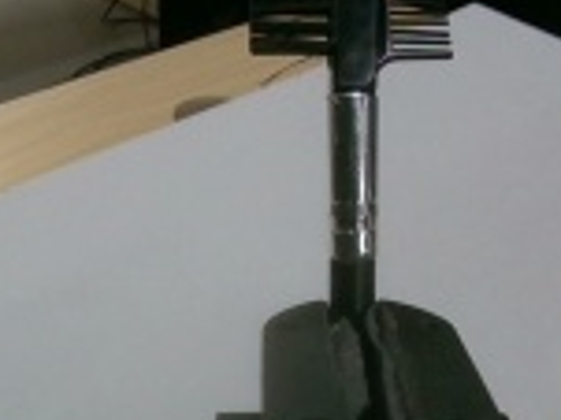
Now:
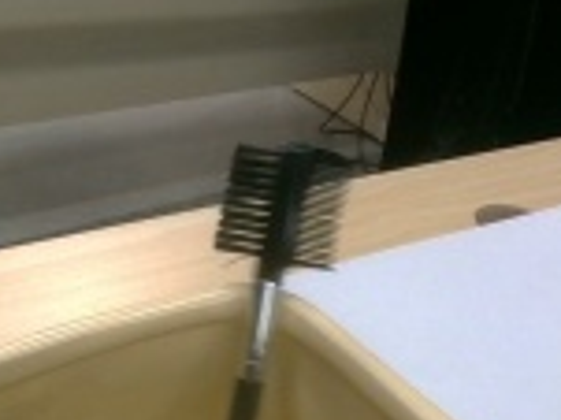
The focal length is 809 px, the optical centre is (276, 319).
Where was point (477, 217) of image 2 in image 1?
[175, 113]
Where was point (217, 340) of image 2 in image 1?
out of view
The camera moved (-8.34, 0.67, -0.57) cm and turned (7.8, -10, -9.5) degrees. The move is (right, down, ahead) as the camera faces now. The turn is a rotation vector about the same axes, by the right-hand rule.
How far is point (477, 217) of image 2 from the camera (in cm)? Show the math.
In image 1: (175, 113)
Lens distortion: small
Corrected for the turn = (175, 113) rotated by (-7.8, 10, 9.5) degrees = (342, 225)
Parallax in x = 342 - 477 = -135 px
Pixels from centre = 342 - 276 = 66 px
Depth = (focal length * move right - pixels from centre * move ahead) / parallax = (809 * (-8.34) - 66 * (-0.57)) / (-135) = (-6747.06 - (-37.62)) / (-135) = -6709.44 / (-135) = 49.7 cm
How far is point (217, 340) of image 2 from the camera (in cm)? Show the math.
In image 1: out of view, so can't triangulate
Depth by eye ≈ 17.1 cm
